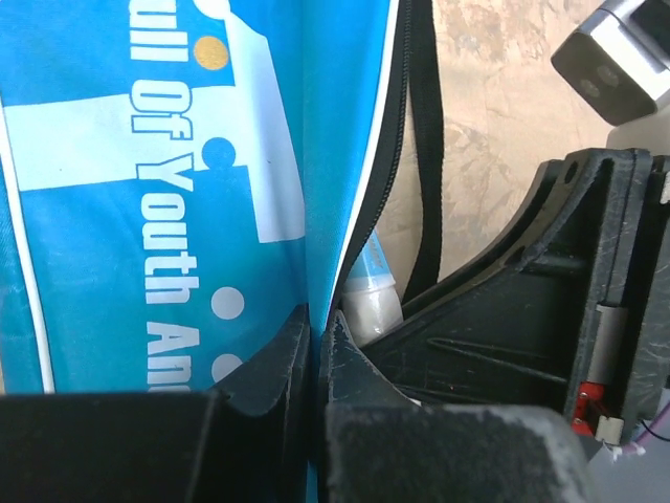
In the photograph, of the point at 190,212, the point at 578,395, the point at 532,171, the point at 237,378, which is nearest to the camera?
the point at 237,378

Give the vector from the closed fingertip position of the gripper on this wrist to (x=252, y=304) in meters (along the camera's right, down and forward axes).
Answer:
(-0.026, -0.005, 0.010)

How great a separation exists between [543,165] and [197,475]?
18.6cm

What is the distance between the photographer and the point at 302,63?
0.162m

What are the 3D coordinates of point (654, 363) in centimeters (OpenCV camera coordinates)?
(9.8, 3.4, 12.6)

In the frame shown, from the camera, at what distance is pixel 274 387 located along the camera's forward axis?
8.1 centimetres

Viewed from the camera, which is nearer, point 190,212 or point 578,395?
point 578,395

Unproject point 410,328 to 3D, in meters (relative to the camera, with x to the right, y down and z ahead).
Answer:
(0.026, 0.028, 0.155)

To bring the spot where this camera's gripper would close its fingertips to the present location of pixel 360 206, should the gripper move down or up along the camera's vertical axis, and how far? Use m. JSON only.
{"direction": "up", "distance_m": 0.040}

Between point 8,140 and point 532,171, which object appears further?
point 532,171

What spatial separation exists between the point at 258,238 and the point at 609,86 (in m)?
0.146

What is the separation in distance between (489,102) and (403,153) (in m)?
0.104

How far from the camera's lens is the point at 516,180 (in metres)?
0.322

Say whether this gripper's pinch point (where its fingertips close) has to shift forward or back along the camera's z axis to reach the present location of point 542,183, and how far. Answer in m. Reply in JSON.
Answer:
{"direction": "forward", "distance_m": 0.023}

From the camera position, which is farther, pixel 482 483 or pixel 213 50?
pixel 213 50

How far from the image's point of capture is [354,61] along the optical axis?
5.52 inches

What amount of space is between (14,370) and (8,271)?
35mm

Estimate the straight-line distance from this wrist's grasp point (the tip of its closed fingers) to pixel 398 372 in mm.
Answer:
38

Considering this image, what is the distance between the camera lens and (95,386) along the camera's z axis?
15.0 cm

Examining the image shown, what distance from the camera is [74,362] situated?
0.148 m

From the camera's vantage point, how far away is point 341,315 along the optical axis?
0.141 metres

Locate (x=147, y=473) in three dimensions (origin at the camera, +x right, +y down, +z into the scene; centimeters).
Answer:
(-1.4, 1.6, 2.9)

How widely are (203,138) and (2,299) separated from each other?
0.295ft

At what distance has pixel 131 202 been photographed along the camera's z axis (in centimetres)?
15.3

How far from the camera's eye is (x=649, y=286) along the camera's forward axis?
0.405 ft

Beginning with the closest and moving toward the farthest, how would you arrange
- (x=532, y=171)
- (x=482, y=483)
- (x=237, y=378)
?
1. (x=482, y=483)
2. (x=237, y=378)
3. (x=532, y=171)
